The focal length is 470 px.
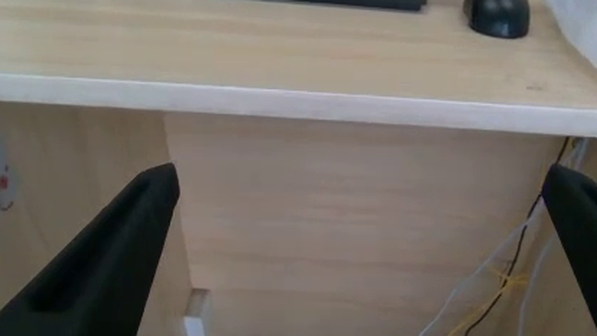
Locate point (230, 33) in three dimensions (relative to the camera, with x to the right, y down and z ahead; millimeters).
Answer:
(-56, -110, 393)

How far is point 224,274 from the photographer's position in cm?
102.2

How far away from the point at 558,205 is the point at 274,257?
2.918ft

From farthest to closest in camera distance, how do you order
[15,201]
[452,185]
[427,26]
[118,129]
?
[452,185] > [118,129] > [15,201] > [427,26]

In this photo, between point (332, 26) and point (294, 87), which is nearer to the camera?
point (294, 87)

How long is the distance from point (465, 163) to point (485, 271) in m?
0.280

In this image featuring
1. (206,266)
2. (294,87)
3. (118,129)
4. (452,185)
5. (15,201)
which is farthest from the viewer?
(206,266)

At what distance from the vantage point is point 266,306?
1.071m

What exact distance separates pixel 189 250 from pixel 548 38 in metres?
0.795

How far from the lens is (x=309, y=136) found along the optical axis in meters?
0.820

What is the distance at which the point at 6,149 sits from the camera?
47.0cm

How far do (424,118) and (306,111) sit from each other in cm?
8.0

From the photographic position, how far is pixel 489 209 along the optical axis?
872 mm

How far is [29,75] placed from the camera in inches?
12.94

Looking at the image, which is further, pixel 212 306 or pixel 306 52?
pixel 212 306

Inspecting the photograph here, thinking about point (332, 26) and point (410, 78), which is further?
point (332, 26)

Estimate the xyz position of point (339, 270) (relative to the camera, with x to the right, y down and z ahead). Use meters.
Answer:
(0.090, 0.222, 0.990)

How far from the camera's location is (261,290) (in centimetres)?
104.2

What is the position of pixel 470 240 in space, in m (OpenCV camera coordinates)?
(0.350, 0.147, 0.914)

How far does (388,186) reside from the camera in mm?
864

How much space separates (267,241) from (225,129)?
0.868 ft

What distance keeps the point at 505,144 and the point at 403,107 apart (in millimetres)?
570

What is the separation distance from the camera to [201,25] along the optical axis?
407 mm
